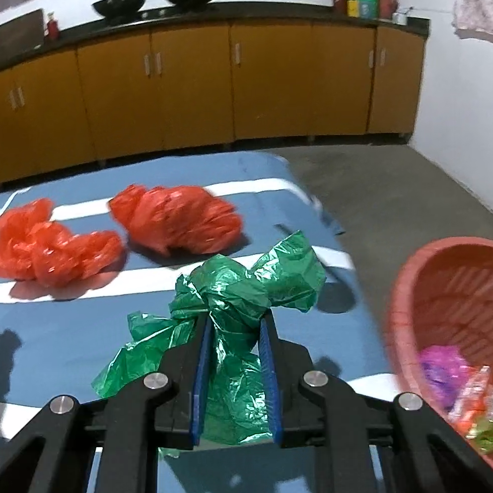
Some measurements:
The red plastic bag at (162, 218) less wide than 0.07 m? (yes/no)
Answer: yes
Would you say the red basket at (478, 296) or the trash at (447, 371) is farther from the camera?
Answer: the red basket
Determine the length of the red plastic bag at (162, 218). Report lengths in metres. Roughly is fine.
Answer: 0.11 m
What's nearer the camera in this picture, the red plastic bag at (162, 218) or the green plastic bag at (288, 275)?
Answer: the green plastic bag
Looking at this photo, what's the depth of the orange plastic bag at (30, 248)? Report lengths in metres. Roughly is fine.
Answer: 0.22 m
